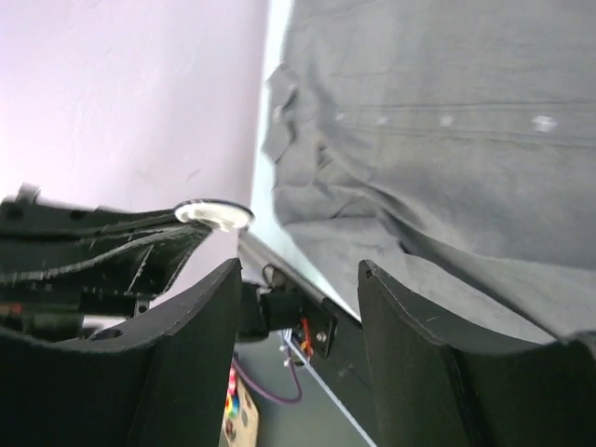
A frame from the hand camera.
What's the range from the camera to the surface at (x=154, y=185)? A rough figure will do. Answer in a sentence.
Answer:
It's 72cm away.
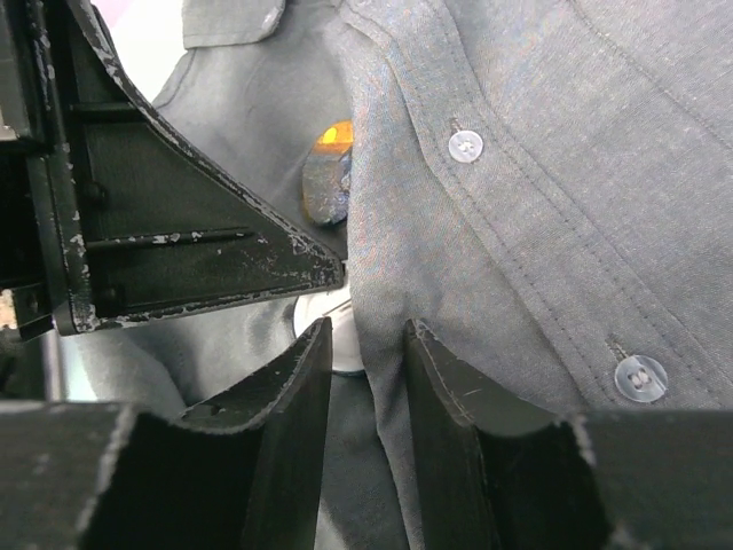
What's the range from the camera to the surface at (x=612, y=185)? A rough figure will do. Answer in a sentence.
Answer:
It's 13cm away.
